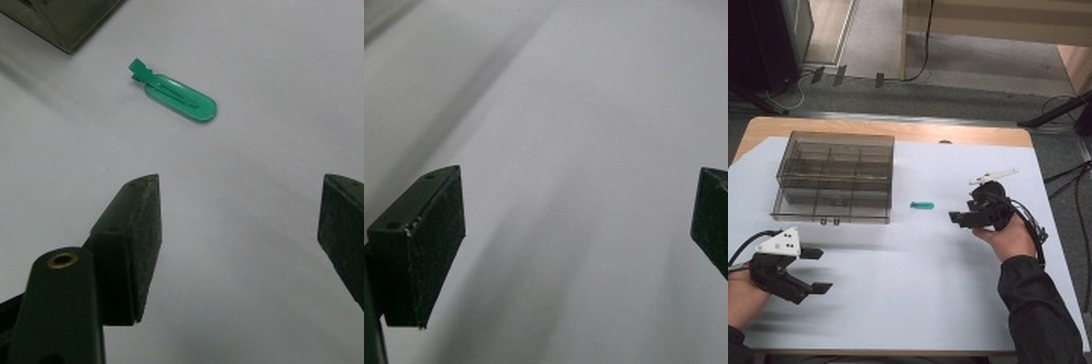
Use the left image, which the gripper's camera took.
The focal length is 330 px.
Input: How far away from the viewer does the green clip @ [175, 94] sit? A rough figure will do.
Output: 18 centimeters
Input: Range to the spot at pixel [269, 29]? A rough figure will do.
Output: 19 centimeters
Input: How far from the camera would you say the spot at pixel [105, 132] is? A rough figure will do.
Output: 19 centimeters
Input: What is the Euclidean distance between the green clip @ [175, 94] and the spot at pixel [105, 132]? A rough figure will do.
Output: 4 centimeters
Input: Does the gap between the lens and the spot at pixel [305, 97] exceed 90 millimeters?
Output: Yes
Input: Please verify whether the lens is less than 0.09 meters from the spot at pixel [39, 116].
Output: No
